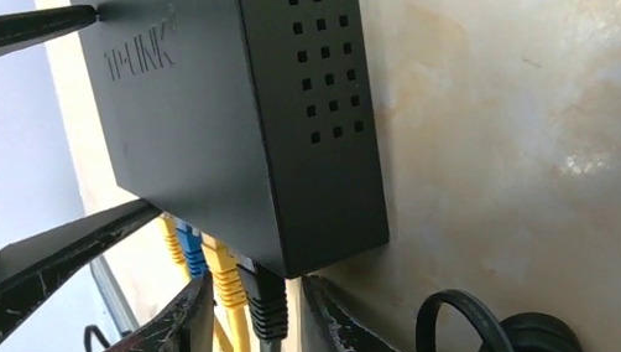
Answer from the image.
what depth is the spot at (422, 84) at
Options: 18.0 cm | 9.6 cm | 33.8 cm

9.6 cm

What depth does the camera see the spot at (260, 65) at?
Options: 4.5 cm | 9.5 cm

9.5 cm

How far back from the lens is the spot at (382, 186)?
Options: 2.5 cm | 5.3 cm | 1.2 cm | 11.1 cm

11.1 cm

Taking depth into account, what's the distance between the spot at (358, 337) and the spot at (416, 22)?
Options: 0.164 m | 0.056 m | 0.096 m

0.056 m

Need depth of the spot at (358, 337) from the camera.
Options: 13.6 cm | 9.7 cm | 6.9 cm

9.7 cm

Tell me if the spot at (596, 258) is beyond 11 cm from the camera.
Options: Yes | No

No

